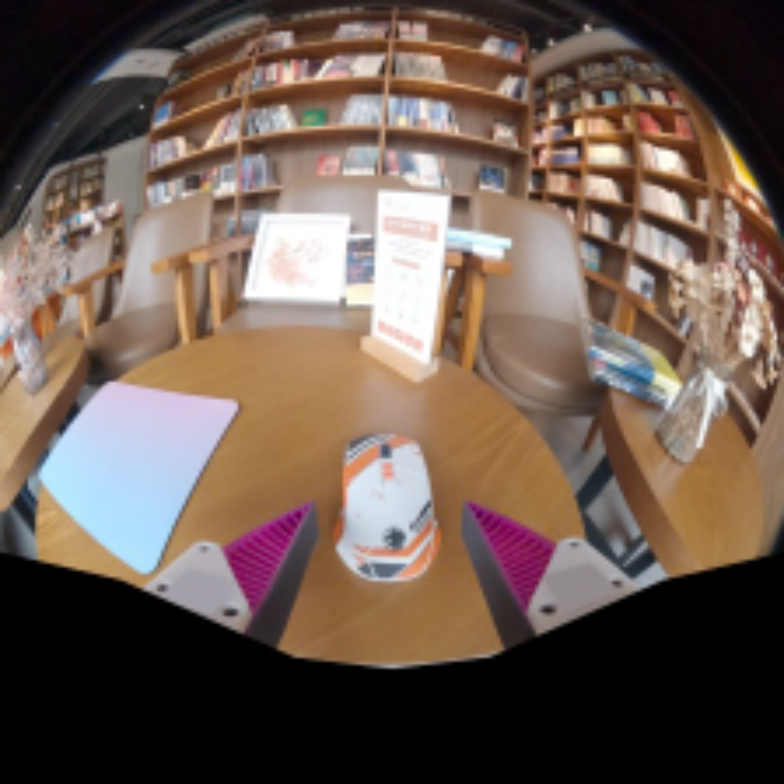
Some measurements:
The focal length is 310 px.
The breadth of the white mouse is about 5.6 cm.
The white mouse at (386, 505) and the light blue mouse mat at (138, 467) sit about 23.9 cm from each other.
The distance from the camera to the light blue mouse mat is 20.6 cm.
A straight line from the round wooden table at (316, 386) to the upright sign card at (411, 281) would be 15.8 cm long.
